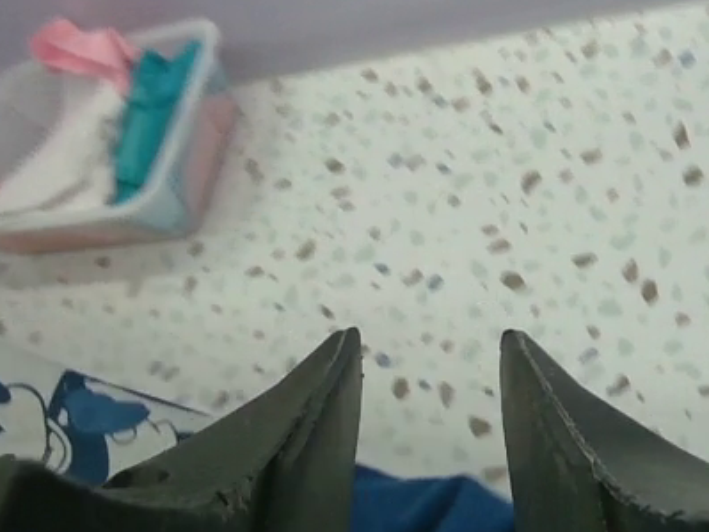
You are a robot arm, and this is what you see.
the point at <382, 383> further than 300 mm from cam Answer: Yes
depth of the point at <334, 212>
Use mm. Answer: About 711 mm
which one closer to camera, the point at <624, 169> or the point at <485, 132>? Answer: The point at <624, 169>
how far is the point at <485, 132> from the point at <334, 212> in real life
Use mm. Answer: About 170 mm
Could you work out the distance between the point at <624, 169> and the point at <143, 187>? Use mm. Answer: About 469 mm
